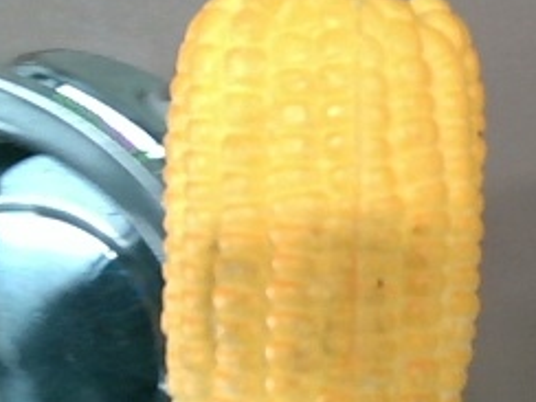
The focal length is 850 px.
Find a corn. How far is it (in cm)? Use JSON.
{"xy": [324, 141], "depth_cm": 12.0}
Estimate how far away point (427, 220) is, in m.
0.124
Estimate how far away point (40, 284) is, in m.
0.350
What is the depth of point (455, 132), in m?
0.127
